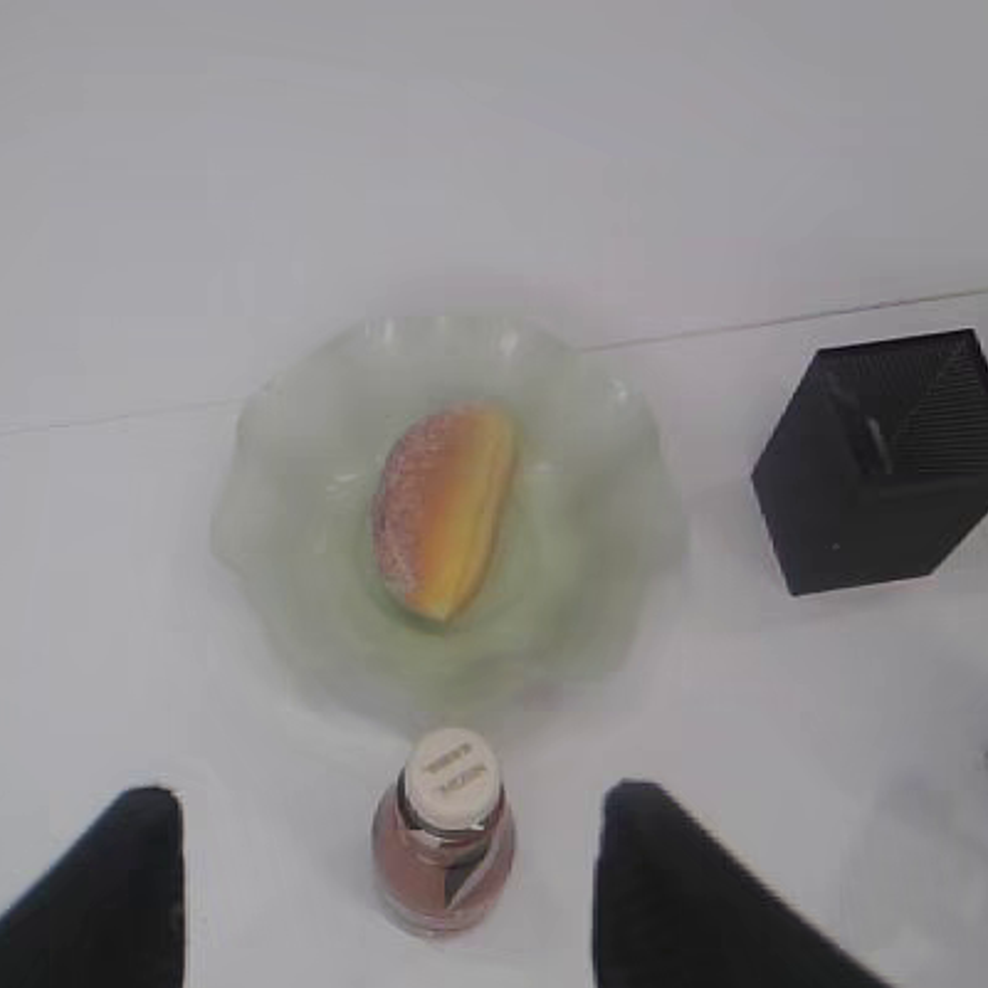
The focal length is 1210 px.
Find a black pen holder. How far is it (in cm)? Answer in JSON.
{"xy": [895, 445], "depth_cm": 52.2}
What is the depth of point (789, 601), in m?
0.599
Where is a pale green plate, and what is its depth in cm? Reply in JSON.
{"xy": [594, 524], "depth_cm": 60.0}
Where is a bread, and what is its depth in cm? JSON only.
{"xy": [450, 468], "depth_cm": 56.6}
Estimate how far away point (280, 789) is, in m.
0.562
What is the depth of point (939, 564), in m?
0.605
